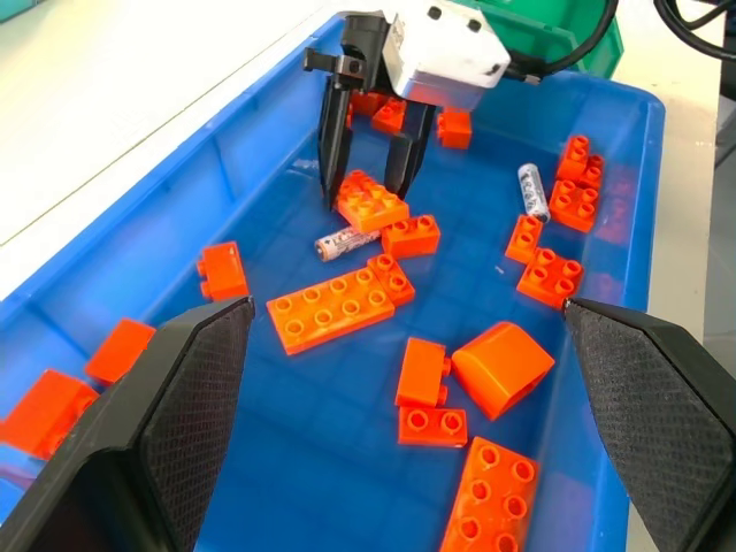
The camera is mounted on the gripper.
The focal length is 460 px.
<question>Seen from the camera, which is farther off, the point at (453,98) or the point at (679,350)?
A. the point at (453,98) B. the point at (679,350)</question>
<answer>A. the point at (453,98)</answer>
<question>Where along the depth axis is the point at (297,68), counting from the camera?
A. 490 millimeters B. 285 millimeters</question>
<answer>B. 285 millimeters</answer>
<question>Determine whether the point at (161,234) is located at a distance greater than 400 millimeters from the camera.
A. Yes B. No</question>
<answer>B. No</answer>
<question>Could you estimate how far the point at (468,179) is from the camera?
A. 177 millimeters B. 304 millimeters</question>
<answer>B. 304 millimeters</answer>
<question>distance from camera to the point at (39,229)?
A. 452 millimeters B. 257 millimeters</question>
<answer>B. 257 millimeters</answer>
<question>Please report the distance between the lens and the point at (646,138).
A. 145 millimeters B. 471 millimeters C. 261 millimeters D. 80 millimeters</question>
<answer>C. 261 millimeters</answer>
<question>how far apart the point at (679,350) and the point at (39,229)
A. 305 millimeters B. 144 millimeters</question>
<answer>A. 305 millimeters</answer>
